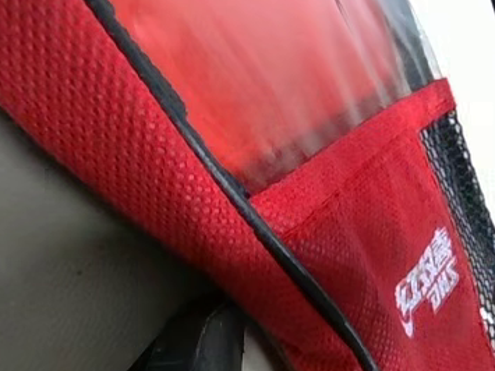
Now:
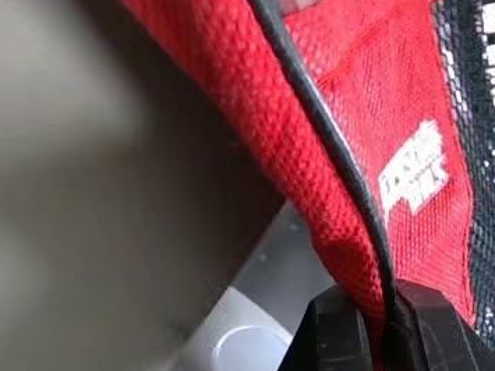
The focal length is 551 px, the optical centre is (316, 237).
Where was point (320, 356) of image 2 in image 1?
on the gripper
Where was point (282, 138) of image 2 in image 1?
moved
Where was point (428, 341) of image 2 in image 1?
on the gripper
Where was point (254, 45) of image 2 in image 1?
moved
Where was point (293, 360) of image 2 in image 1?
on the gripper
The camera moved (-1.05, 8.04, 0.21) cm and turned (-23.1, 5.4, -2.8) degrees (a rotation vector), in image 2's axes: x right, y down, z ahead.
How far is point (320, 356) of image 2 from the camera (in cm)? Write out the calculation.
Same point in image 1: it moves with the camera, so can't triangulate
Estimated depth ≈ 7.2 cm
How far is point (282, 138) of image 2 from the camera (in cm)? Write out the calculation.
Same point in image 1: it moved, so can't triangulate
Estimated depth ≈ 6.9 cm
